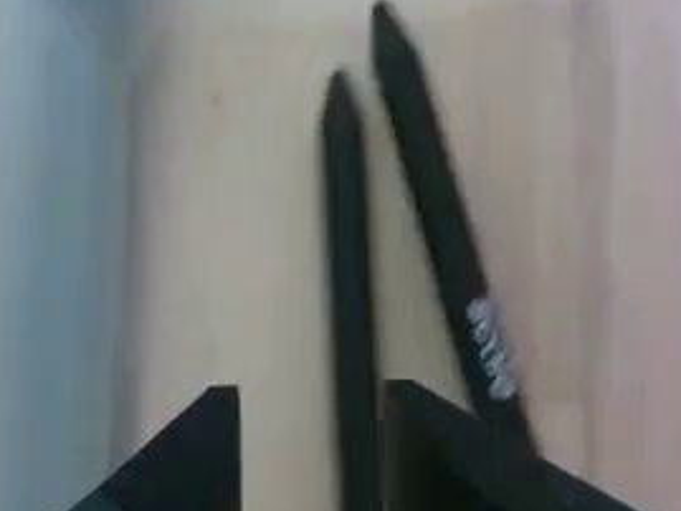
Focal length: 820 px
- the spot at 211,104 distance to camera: 17.0 cm
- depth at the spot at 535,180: 16.6 cm
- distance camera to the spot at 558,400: 15.9 cm
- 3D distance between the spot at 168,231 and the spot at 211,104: 2.8 cm
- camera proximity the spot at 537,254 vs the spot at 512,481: the spot at 512,481
